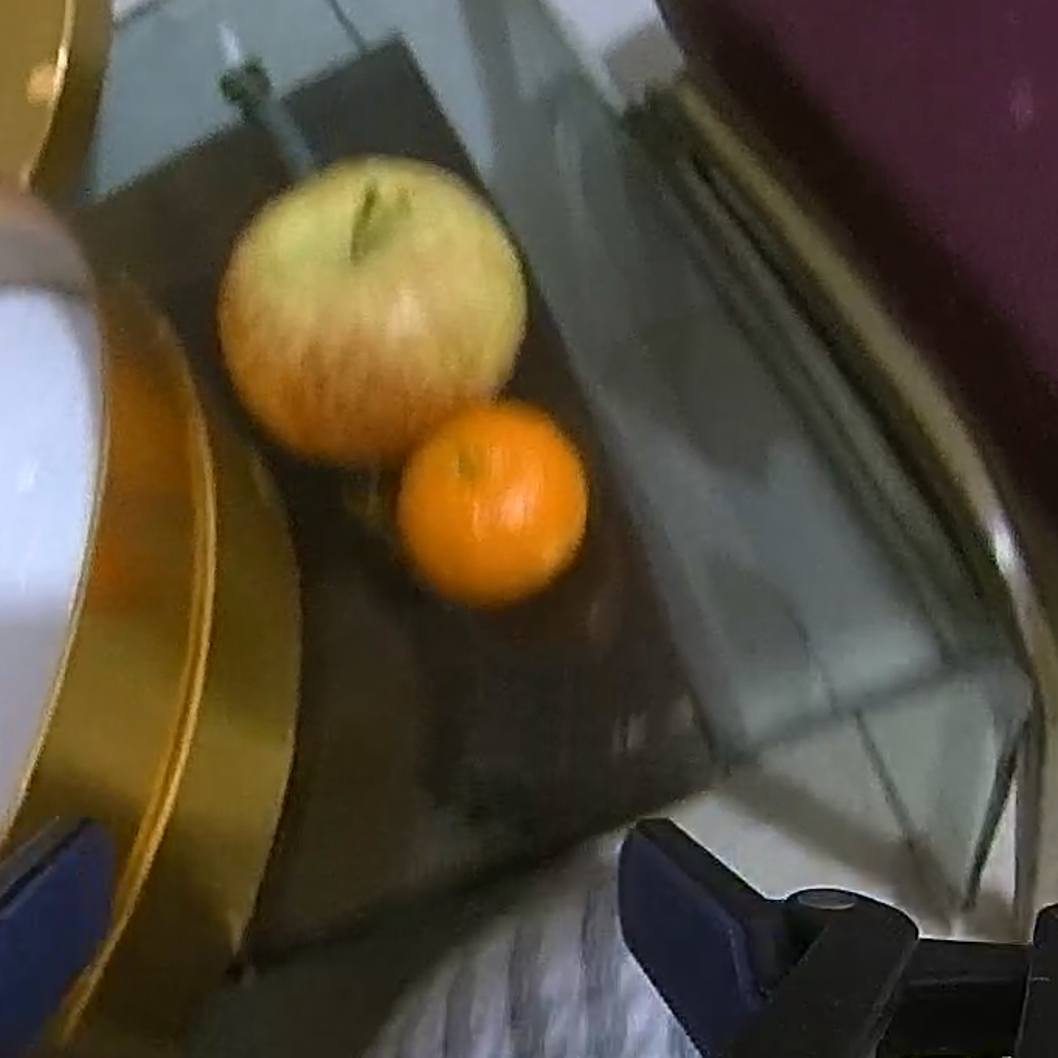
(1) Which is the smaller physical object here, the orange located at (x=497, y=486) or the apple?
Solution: orange
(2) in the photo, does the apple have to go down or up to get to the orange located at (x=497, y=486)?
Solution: down
